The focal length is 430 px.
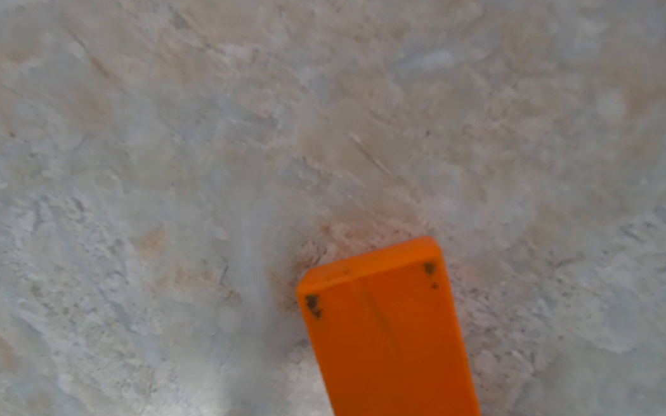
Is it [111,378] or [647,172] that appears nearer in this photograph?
[647,172]

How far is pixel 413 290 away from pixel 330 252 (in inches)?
0.90

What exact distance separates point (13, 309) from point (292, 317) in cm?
6.9

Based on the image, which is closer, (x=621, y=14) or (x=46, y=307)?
(x=621, y=14)

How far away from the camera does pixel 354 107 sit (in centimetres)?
9.2

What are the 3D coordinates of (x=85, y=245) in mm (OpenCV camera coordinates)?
(-57, 9, 102)

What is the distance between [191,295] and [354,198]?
4.4cm

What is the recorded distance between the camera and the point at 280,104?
93mm

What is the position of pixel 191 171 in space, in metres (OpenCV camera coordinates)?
(-0.031, -0.007, 0.097)

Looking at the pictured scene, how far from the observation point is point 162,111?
0.316ft

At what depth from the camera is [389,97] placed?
0.09 metres

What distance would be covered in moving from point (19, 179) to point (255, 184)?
54 mm

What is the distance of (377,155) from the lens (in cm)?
9.2

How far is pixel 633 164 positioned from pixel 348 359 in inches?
2.72

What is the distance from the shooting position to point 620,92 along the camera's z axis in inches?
3.34

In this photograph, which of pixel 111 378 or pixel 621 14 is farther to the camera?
pixel 111 378

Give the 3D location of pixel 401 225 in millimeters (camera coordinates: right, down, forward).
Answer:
(15, 4, 93)

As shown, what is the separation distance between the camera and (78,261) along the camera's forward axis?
0.10 metres

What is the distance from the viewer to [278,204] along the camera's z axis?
0.10 meters

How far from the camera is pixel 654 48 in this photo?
0.273 feet

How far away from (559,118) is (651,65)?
18 mm
